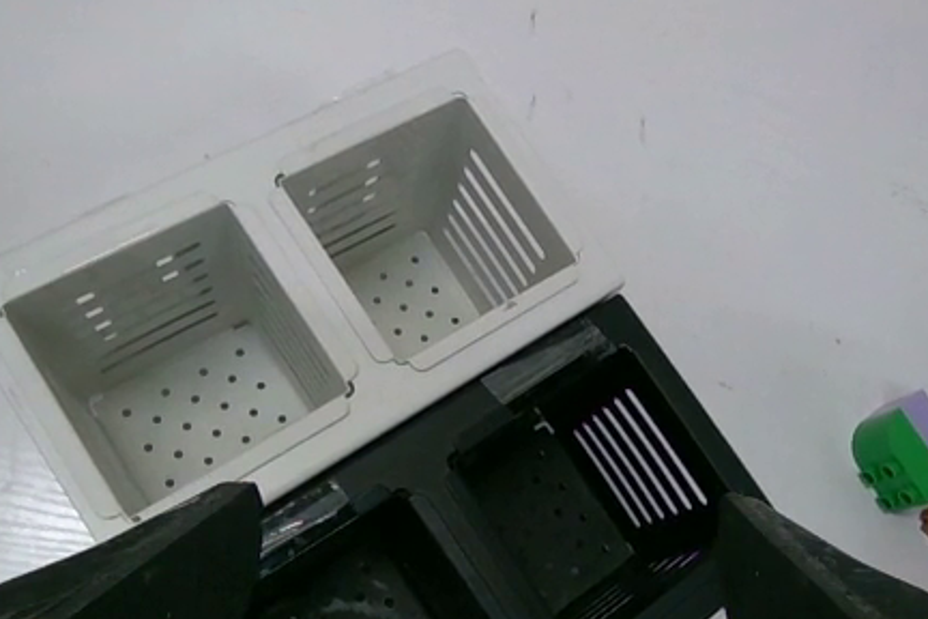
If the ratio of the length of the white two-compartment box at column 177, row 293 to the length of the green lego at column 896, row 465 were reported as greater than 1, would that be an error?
No
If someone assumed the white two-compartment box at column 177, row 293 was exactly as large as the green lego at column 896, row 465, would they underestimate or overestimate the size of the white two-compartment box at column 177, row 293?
Underestimate
